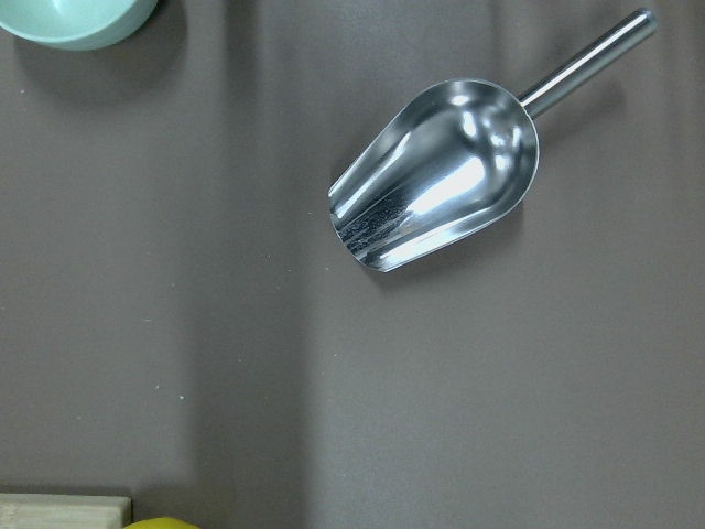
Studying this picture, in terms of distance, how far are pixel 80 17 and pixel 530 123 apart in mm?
330

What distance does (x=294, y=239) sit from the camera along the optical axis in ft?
1.22

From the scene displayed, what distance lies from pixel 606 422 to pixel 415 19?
0.32 metres

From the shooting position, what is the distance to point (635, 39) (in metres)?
0.32

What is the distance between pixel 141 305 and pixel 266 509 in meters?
0.17

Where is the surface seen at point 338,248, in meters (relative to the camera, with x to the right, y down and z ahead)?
(-0.011, -0.010, 0.369)

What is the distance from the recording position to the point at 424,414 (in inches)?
14.31

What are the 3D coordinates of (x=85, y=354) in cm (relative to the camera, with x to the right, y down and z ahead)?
(-19.8, 6.8, 37.6)

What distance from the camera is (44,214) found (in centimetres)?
38.0

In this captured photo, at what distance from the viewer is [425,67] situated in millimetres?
368

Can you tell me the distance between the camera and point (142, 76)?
0.38m

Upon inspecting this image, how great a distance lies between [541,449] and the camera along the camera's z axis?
0.36 meters

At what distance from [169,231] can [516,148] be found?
9.84 inches

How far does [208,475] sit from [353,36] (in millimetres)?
336

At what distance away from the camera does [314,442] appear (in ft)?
1.20

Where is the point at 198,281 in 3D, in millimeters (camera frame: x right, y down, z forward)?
(-114, 14, 373)

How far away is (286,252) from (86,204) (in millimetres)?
154

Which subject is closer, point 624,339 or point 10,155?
point 624,339

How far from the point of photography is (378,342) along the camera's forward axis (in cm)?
36.6
